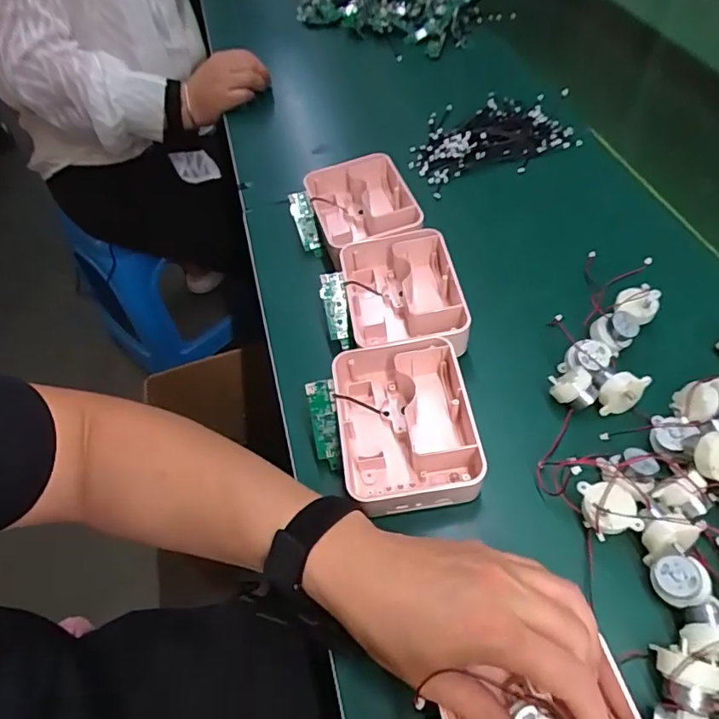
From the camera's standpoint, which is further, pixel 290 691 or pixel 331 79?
pixel 331 79

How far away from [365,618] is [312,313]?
1.160 feet

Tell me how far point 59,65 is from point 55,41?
0.040m

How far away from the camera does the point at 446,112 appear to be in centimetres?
67.4

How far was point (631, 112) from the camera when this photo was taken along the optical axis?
960 mm

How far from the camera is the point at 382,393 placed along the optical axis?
1.424ft

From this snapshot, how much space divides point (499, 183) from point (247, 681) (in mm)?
545

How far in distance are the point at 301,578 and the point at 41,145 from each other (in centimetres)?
86.6

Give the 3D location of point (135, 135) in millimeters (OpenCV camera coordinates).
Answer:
(-337, -335, 769)

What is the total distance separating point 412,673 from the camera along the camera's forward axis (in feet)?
0.849

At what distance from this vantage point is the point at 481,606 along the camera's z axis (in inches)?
10.03

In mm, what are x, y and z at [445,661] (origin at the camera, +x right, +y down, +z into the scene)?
(42, 148, 251)

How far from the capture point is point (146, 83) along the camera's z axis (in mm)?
706

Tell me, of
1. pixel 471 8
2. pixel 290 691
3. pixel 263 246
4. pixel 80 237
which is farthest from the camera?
pixel 80 237

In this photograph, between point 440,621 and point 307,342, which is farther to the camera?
point 307,342

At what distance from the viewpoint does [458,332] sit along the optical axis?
424 millimetres

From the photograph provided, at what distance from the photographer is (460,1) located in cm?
77.5

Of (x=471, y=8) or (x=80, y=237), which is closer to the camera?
(x=471, y=8)

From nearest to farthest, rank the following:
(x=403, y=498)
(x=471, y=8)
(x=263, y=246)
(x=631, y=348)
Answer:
(x=403, y=498), (x=631, y=348), (x=263, y=246), (x=471, y=8)

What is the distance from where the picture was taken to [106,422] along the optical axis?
13.93 inches

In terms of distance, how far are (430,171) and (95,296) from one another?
1.013 metres

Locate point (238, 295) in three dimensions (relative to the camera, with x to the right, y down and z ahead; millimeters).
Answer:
(-372, -199, 1585)

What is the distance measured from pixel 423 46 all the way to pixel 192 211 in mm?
562
